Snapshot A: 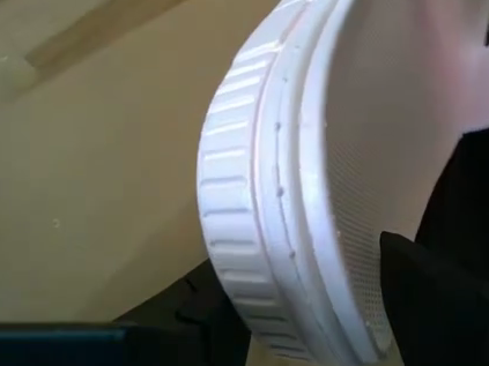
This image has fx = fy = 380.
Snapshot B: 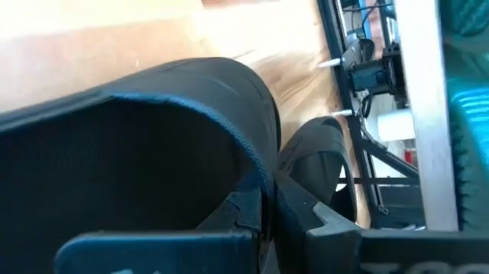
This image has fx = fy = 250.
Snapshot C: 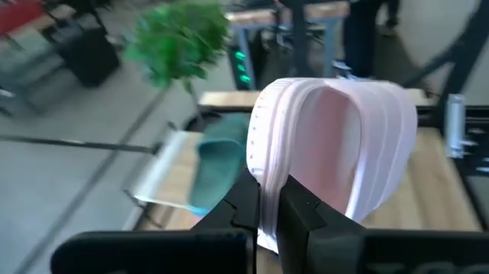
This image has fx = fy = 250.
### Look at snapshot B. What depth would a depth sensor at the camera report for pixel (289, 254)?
approximately 7.2 centimetres

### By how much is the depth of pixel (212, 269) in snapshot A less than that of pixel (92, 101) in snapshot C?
290.4 centimetres

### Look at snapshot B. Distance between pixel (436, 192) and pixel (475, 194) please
approximately 1.4 centimetres

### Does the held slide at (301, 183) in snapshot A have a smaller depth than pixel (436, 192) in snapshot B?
yes

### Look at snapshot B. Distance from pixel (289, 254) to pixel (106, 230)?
approximately 10.7 centimetres

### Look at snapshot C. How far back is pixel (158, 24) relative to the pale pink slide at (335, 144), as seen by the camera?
approximately 30.6 centimetres

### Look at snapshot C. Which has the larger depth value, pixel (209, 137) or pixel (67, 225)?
pixel (67, 225)

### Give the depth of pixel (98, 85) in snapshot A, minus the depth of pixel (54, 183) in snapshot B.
-2.1 centimetres

